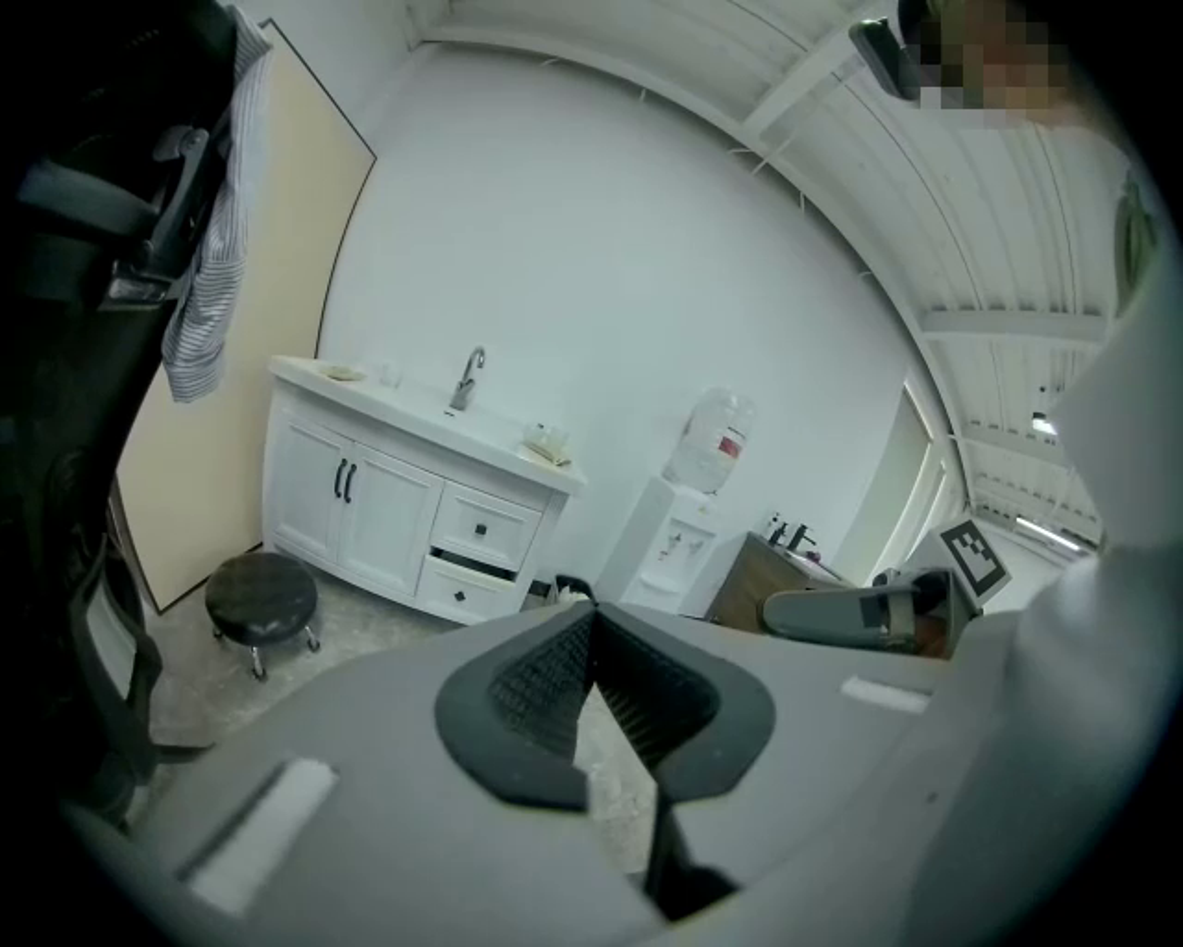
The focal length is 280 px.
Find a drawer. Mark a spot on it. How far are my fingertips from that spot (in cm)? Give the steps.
Where the fingertips would meet: pixel (610, 597), depth ≈ 11.0 cm
Drawer: pixel (483, 528), depth ≈ 76.3 cm
Ahead = object depth - fingertip depth = 76.3 - 11.0 = 65.3 cm
Right of the fingertips ≈ -31.8 cm
Down from the fingertips ≈ 11.5 cm
Straight-line distance = √(ahead² + right² + down²) = √(65.3² + (-31.8)² + 11.5²) = 73.5 cm
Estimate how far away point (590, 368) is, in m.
1.136
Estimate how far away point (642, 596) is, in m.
1.129
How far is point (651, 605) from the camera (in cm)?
114.4
